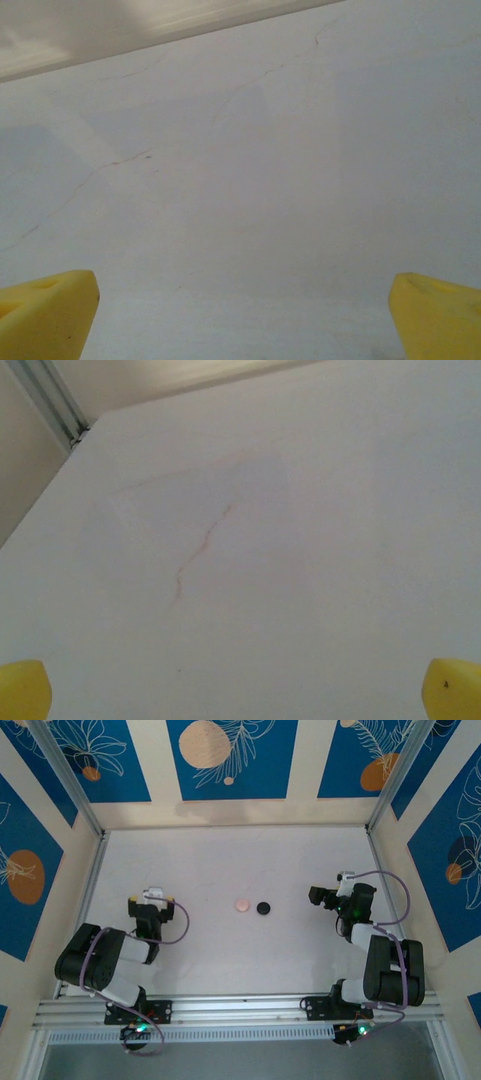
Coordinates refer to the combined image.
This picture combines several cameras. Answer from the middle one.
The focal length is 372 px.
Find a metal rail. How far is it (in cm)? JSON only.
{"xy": [35, 377], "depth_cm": 45.4}
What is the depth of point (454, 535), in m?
0.196
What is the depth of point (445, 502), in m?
0.214
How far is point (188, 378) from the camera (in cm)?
45.7
